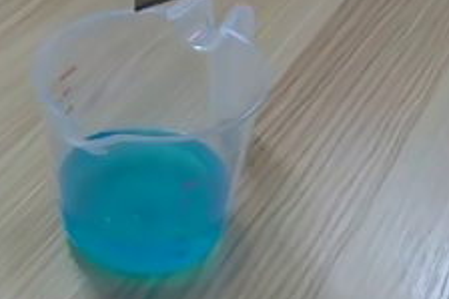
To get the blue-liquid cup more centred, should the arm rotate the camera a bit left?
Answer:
yes
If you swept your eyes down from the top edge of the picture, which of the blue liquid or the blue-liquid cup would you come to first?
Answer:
the blue-liquid cup
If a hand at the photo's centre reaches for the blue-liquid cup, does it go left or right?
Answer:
left
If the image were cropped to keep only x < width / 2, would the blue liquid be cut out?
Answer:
no
